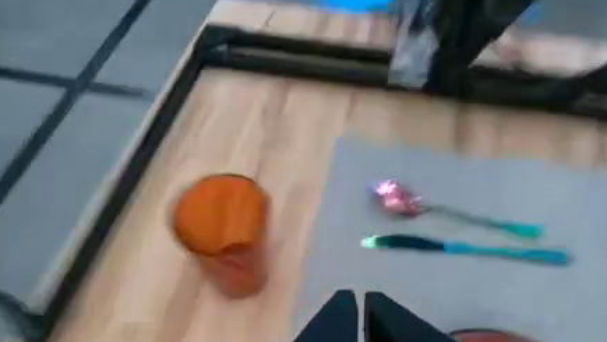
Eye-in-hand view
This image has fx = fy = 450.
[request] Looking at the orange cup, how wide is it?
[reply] 8.3 centimetres
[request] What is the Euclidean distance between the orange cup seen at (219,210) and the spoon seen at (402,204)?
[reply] 22.6 centimetres
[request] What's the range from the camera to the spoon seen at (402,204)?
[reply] 54.2 centimetres
